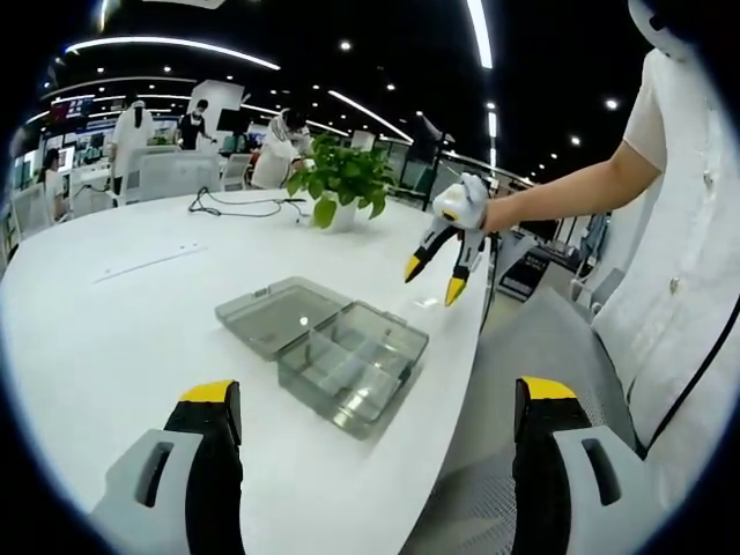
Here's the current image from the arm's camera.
I need to know: is pixel (465, 339) over 60 cm from the camera?
a. Yes b. No

b

What's the z-distance of pixel (340, 254) from the camera?
a. 124.7 cm b. 61.0 cm c. 29.8 cm

b

How much distance separates the camera from pixel (186, 219)?
a. 12.8 cm b. 21.0 cm c. 34.4 cm d. 56.5 cm

d

